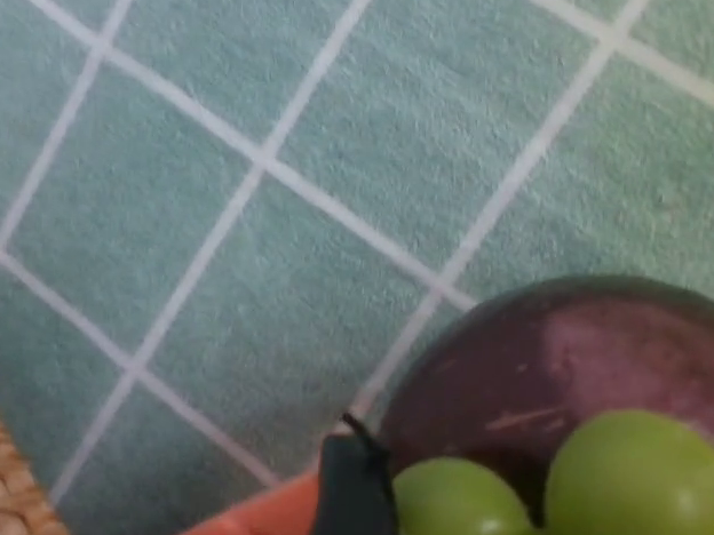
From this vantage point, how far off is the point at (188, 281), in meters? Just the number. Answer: 0.202
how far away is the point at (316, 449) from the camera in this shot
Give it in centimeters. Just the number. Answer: 19.3
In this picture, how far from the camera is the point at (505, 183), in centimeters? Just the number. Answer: 18.2
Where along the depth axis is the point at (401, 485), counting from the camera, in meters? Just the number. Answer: 0.117
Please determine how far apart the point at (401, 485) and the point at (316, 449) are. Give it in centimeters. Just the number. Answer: 7.7
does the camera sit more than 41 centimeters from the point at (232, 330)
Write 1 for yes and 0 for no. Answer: 0
